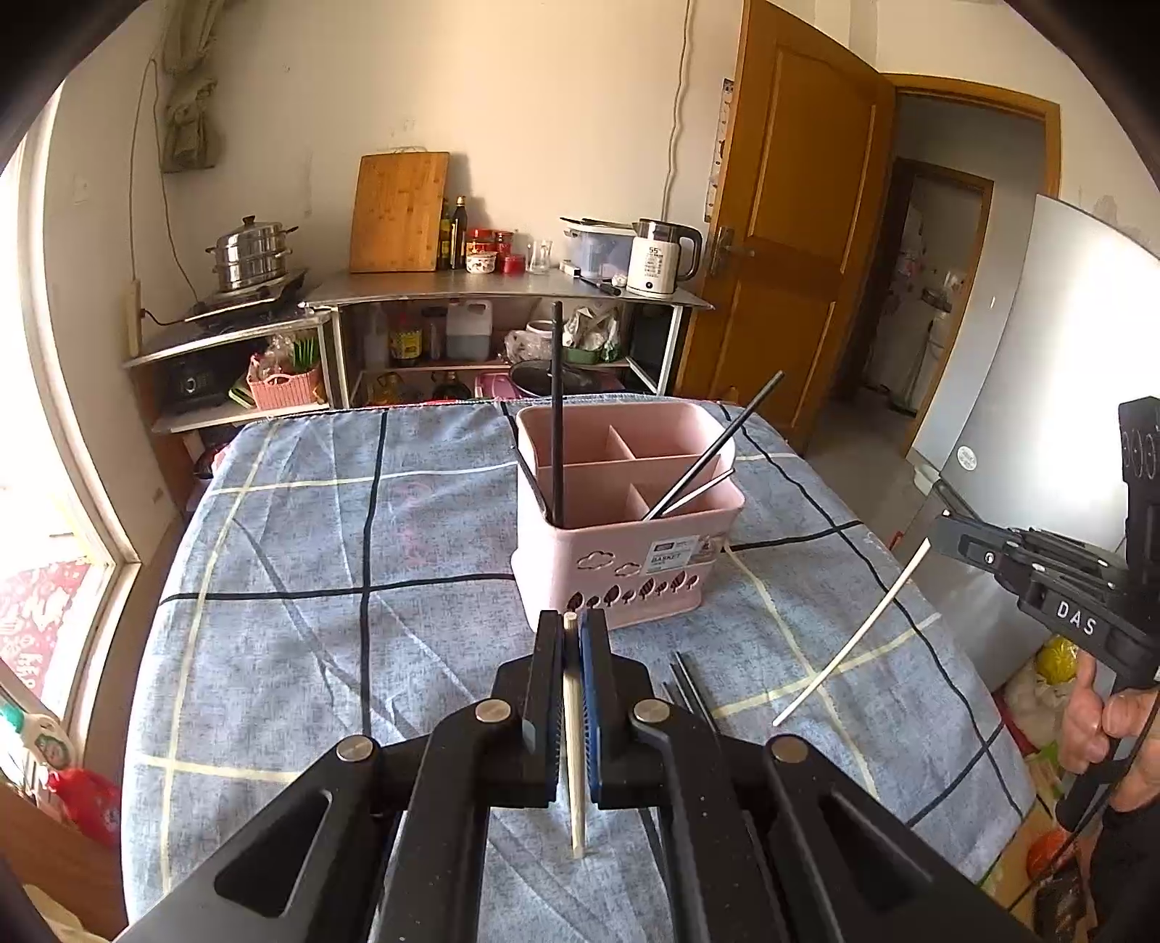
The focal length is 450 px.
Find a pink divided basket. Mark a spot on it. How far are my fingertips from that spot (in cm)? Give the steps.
Where the fingertips would meet: pixel (574, 624), depth ≈ 13.1 cm
Pink divided basket: pixel (653, 537), depth ≈ 28.5 cm
Ahead = object depth - fingertip depth = 28.5 - 13.1 = 15.4 cm
Right of the fingertips ≈ 5.1 cm
Down from the fingertips ≈ -1.5 cm
Distance = √(ahead² + right² + down²) = √(15.4² + 5.1² + (-1.5)²) = 16.3 cm
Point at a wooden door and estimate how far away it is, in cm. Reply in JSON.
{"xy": [798, 218], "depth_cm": 120.2}
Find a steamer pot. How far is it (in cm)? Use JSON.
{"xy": [251, 254], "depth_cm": 87.9}
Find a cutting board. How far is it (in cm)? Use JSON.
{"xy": [399, 211], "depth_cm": 116.4}
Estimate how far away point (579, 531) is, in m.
0.26
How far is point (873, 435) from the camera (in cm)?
253.2
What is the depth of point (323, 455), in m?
0.46
